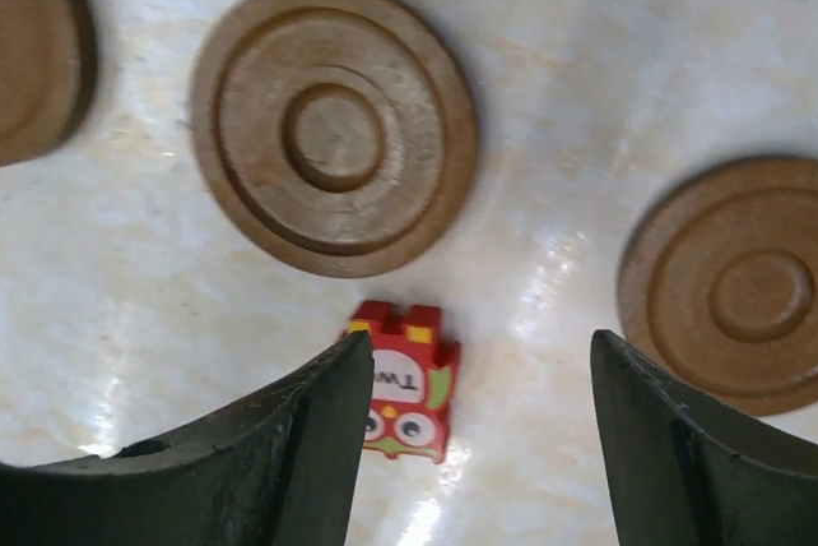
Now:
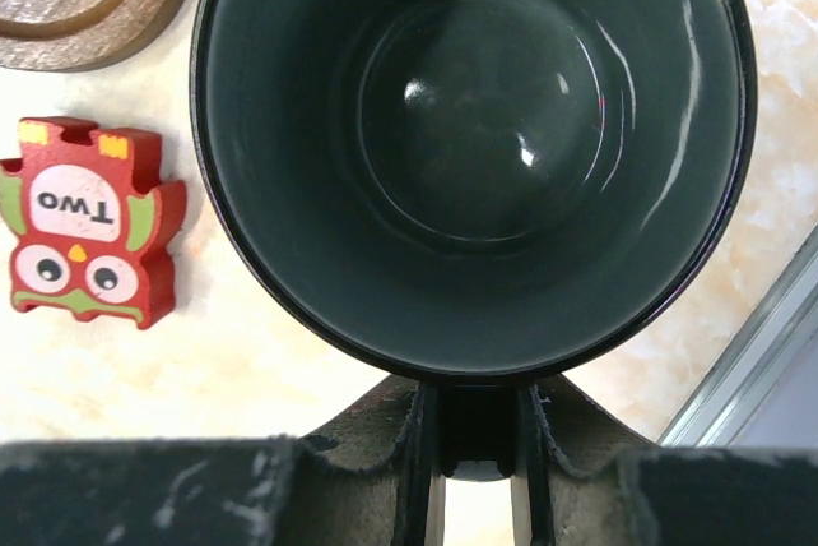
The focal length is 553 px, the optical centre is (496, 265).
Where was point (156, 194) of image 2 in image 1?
[450, 366]
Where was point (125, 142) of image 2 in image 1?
[427, 330]
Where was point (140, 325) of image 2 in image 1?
[435, 461]
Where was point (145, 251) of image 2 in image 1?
[441, 408]
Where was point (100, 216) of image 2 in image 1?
[407, 384]
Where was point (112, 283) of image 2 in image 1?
[415, 432]
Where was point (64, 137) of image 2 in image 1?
[381, 330]
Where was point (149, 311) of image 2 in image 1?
[441, 451]
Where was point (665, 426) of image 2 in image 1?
out of view
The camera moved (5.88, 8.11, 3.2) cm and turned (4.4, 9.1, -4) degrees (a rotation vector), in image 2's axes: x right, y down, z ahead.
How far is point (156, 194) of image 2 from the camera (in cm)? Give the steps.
Same point in image 1: (450, 366)
Lens distortion: small
Corrected for the turn = (450, 366) rotated by (-4.4, -9.1, 4) degrees = (349, 407)
Parallax in y = 407 - 194 = 213 px
Pixels from centre = 407 - 265 = 142 px
Depth = (focal length * move down - pixels from centre * move ahead) / parallax = (553 * 8.11 - 142 * 3.2) / 213 = (4484.83 - 454.4) / 213 = 4030.43 / 213 = 18.9 cm
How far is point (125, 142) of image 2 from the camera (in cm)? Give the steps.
Same point in image 1: (427, 330)
Lens distortion: small
Corrected for the turn = (427, 330) rotated by (-4.4, -9.1, 4) degrees = (328, 368)
Parallax in y = 368 - 142 = 226 px
Pixels from centre = 368 - 265 = 103 px
Depth = (focal length * move down - pixels from centre * move ahead) / parallax = (553 * 8.11 - 103 * 3.2) / 226 = (4484.83 - 329.6) / 226 = 4155.23 / 226 = 18.4 cm
